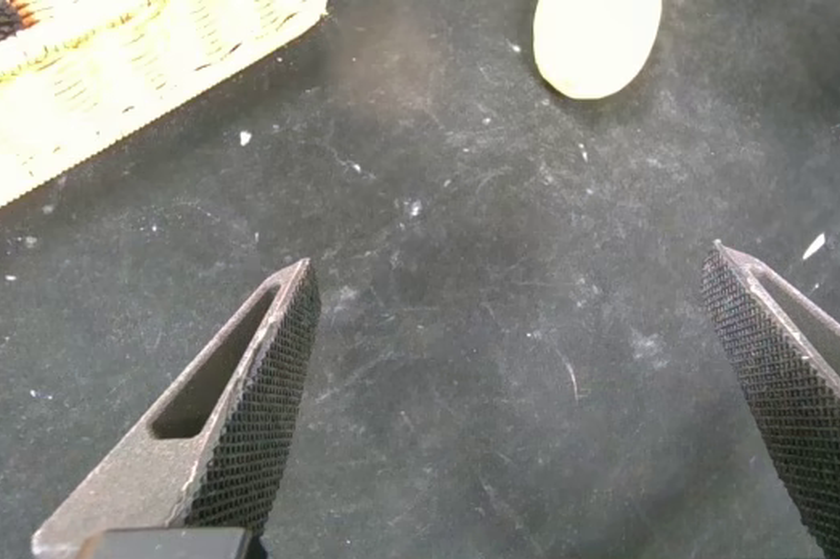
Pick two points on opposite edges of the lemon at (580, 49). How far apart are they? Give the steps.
True span ≈ 6.5 cm
Edges: (534, 49), (651, 49)
Span in pixels = 651 - 534 = 117 px
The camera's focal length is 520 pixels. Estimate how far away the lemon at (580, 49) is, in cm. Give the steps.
Distance from the camera = focal length · true span / span in pixels = 520 · 6.5 / 117 = 28.9 cm
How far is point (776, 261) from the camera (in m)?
0.29
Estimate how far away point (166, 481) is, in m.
0.07
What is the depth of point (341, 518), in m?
0.22
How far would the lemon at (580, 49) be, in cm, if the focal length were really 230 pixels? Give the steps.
Distance from the camera = focal length · true span / span in pixels = 230 · 6.5 / 117 = 12.8 cm
